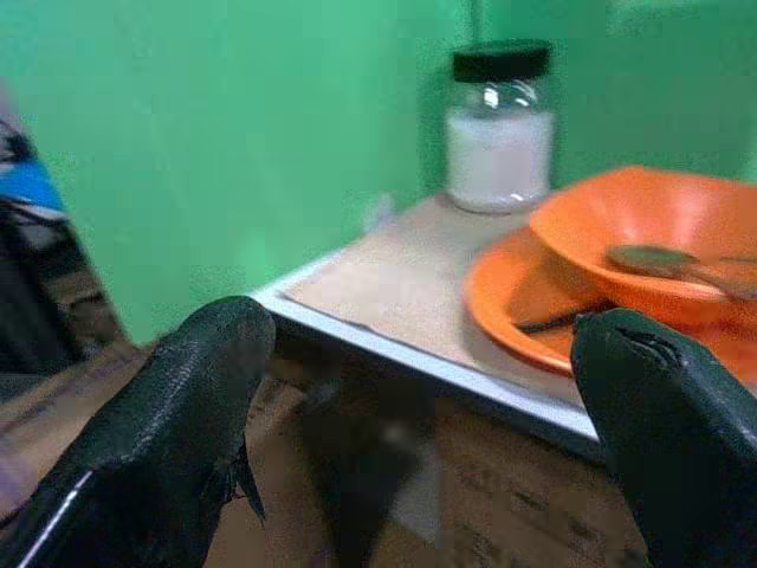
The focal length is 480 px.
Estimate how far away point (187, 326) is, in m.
0.08
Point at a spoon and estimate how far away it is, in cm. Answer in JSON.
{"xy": [642, 259], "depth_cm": 35.6}
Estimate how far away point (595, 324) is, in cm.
9.2
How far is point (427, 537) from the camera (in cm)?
86.6
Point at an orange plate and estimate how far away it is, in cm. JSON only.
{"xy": [518, 281], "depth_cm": 36.9}
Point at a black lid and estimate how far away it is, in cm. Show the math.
Location: (524, 59)
Endpoints: (453, 66), (547, 56)
Size in pixels = √((547 - 453)² + (66 - 56)²) = 95 px
Physical size ≈ 8.7 cm
Distance = focal length × physical size / size in pixels = 480 × 8.7 / 95 = 44.0 cm
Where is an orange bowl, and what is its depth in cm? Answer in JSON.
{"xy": [703, 215], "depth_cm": 36.5}
